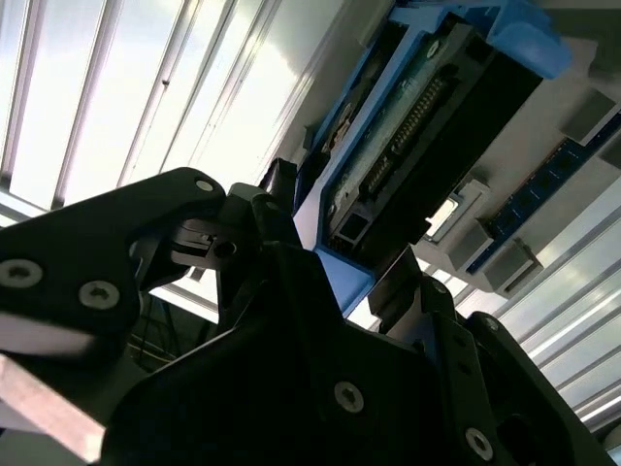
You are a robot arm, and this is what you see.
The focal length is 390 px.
What's nearer the camera in this picture, the spot at (338, 185) or the spot at (485, 117)?

spot at (485, 117)

camera to the spot at (400, 62) distance pls
Measure in centimeters. Leave out the unit.

12.1

Find the depth of the spot at (167, 312). Measure in centimeters. Leave out the unit.

140.1

Checking: how far is the spot at (170, 274) from my camera right now? Measure in centimeters. Leave out the unit.

9.6

what depth is the spot at (28, 27) at
Measure in centimeters. Leave out the unit.

23.4

From the camera, how far is the spot at (71, 49)? Measure in centimeters. Leave out the unit.

23.9

Find the distance between the spot at (167, 312) and the spot at (28, 27). Measure in centimeters. Leave out the unit.

128.7

